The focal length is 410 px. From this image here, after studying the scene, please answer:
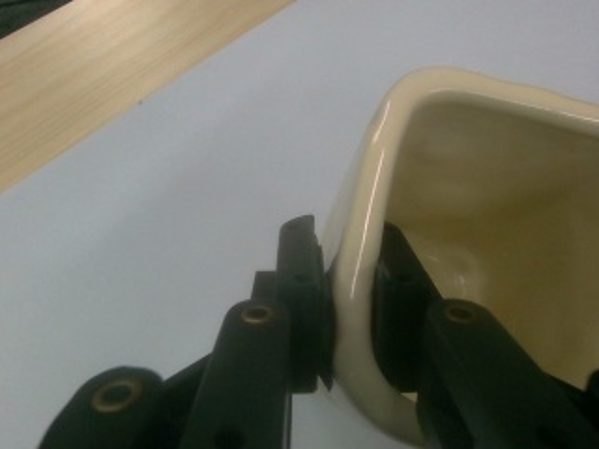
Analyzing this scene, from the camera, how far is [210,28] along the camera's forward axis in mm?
254

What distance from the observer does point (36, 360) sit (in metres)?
0.16

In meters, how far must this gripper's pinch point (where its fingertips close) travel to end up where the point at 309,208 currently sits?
0.08

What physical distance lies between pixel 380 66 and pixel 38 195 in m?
0.19

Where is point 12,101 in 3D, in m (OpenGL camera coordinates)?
(-0.161, 0.068, -0.224)

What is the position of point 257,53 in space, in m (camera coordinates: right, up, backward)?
(-0.023, 0.094, -0.222)

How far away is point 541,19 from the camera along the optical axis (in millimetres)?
250

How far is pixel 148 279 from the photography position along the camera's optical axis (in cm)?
17.8

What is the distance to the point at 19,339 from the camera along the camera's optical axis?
166 millimetres

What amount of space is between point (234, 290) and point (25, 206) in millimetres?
104

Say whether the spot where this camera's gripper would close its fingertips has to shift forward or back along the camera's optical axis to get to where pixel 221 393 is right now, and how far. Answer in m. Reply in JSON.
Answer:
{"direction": "back", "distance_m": 0.057}

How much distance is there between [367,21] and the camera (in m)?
0.24

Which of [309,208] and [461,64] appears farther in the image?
[461,64]

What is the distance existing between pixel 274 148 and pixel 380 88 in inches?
2.75

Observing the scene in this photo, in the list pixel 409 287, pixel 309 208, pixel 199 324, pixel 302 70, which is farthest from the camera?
pixel 302 70

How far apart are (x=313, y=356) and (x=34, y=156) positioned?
0.688ft

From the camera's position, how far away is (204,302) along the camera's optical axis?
0.18 m

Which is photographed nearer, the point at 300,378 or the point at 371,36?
the point at 300,378

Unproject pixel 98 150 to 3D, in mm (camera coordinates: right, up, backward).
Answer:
(-98, 36, -196)

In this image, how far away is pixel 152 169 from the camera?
0.20 m

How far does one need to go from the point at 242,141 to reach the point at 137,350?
0.11 meters

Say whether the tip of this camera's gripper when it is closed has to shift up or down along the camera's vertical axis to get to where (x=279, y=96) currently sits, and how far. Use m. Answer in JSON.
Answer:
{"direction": "up", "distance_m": 0.075}

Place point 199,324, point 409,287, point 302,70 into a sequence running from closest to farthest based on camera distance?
point 409,287 < point 199,324 < point 302,70

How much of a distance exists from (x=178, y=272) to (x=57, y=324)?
54 mm

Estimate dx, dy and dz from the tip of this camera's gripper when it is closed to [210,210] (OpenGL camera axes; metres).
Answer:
(-0.051, 0.014, -0.078)

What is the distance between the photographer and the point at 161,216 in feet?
0.62

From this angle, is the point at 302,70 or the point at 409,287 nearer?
the point at 409,287
